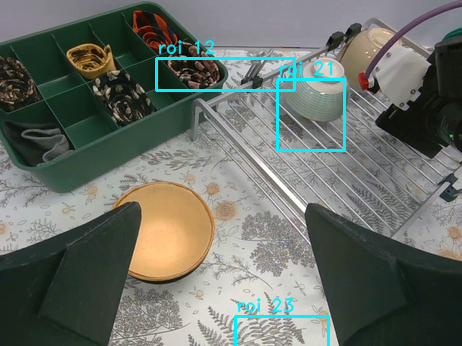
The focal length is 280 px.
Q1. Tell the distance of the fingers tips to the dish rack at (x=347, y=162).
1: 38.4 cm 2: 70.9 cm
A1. 1

